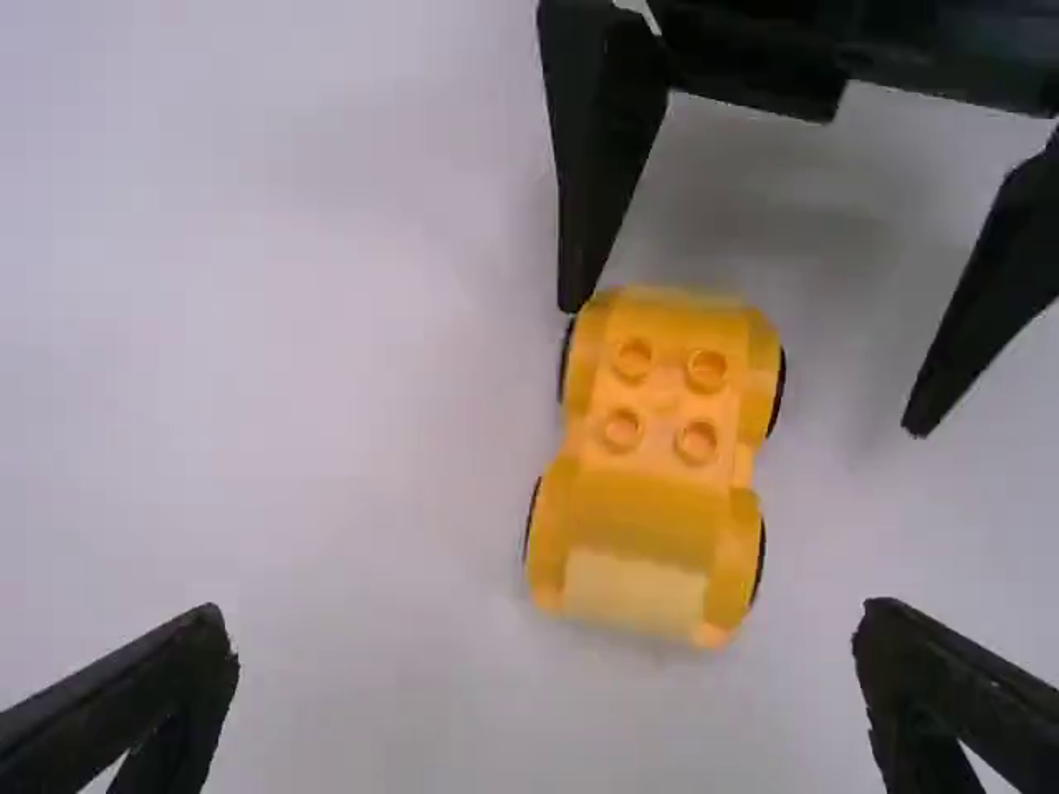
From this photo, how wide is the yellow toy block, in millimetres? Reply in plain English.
Close to 46 mm.
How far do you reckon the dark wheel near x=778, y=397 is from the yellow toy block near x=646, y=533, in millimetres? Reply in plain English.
55 mm
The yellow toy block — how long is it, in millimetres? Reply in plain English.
Maybe 85 mm.
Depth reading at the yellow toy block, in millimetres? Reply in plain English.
I'd estimate 148 mm.
